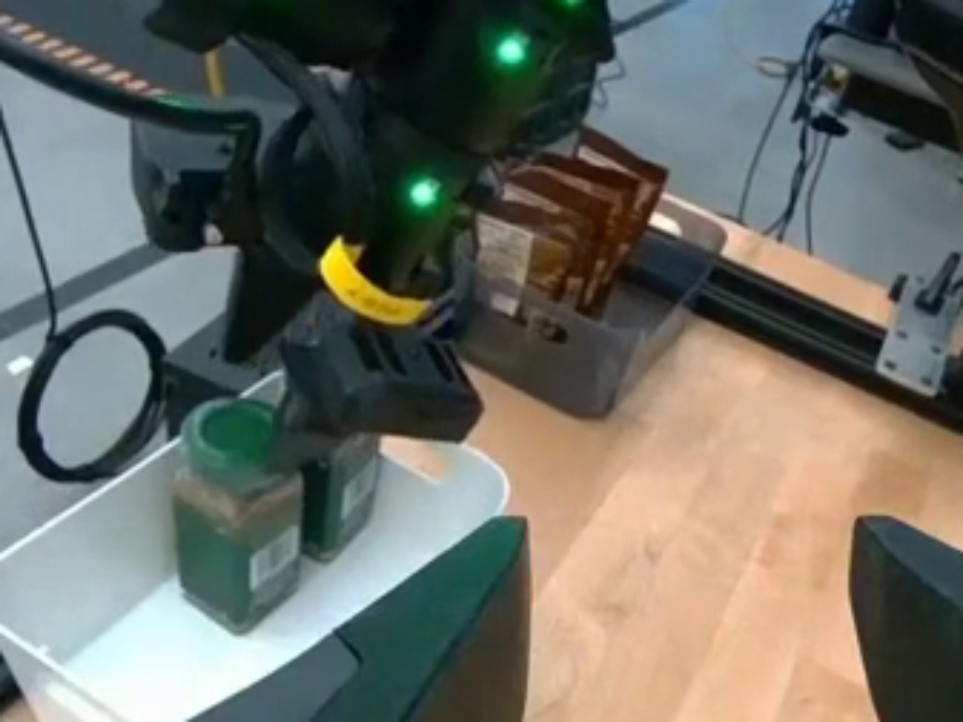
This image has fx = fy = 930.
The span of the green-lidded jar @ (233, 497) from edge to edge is 5 cm.
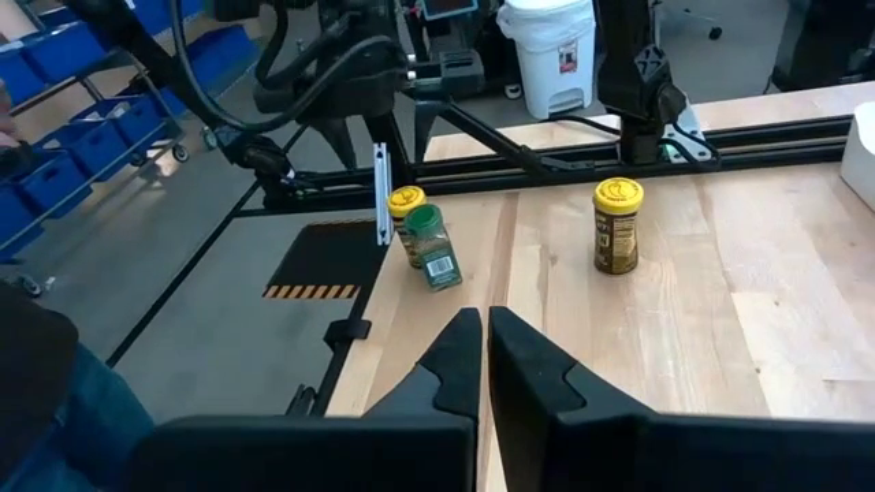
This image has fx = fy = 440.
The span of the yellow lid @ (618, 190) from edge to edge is 5 cm.
